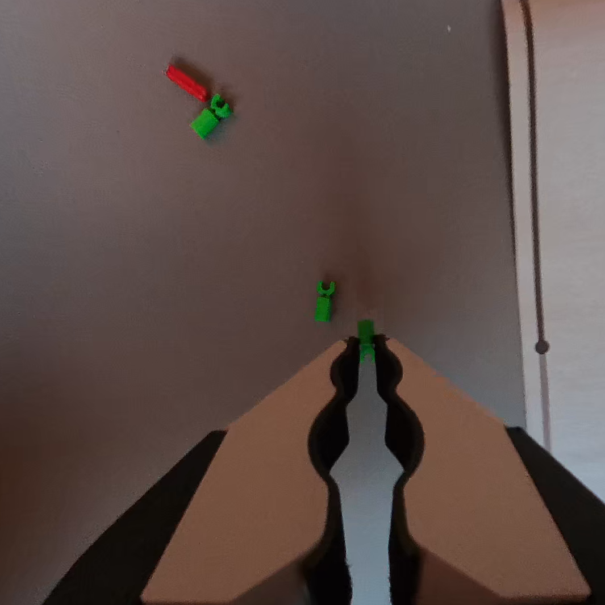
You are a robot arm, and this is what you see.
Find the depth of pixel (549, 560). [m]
0.058 meters
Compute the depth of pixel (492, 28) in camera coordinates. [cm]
15.4 centimeters
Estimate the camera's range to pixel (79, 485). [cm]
18.8 centimeters
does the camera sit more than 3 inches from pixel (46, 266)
Yes
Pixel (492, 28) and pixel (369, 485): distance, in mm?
157 millimeters
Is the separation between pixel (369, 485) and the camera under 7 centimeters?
No
